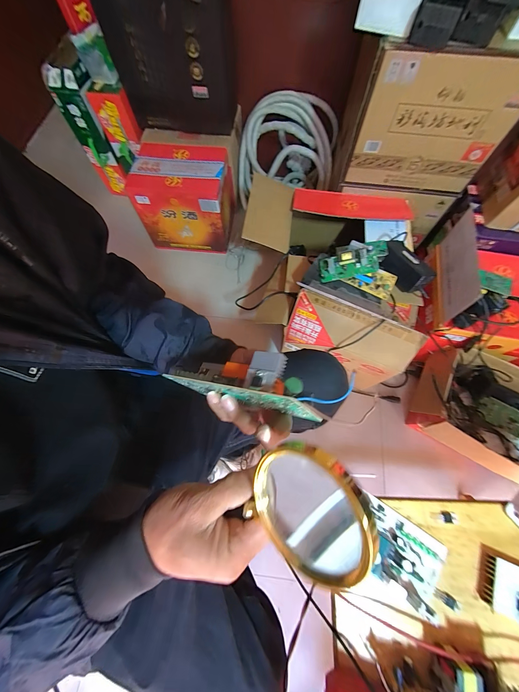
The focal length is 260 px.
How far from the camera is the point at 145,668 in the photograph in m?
0.335

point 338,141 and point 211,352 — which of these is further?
point 338,141

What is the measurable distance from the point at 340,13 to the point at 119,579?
128.4 cm

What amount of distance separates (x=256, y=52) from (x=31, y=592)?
148.8cm

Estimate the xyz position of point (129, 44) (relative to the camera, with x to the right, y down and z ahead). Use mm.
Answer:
(-374, -866, 733)

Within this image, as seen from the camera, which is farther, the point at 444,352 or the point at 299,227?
the point at 299,227

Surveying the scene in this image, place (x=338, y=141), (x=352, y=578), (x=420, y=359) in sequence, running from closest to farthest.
(x=352, y=578) < (x=420, y=359) < (x=338, y=141)

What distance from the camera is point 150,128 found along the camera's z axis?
95.0cm

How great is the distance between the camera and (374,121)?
676mm

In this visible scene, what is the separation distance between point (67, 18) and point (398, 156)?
3.898 feet

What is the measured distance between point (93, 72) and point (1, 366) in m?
1.112

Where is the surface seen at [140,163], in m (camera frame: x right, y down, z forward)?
(-0.418, -0.643, 0.901)

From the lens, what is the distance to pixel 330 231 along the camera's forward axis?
0.998 metres

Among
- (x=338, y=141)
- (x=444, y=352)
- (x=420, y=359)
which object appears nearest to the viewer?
(x=444, y=352)

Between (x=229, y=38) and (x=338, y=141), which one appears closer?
(x=229, y=38)

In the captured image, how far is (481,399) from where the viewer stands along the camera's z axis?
0.826 metres

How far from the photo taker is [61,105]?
34.26 inches

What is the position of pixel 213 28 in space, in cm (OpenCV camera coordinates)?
(-12.3, -84.8, 68.2)

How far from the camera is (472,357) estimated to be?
2.453 feet

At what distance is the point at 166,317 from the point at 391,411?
0.837m

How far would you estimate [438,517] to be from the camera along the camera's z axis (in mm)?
303

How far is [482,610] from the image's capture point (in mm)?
272

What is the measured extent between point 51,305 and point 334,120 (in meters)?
1.247
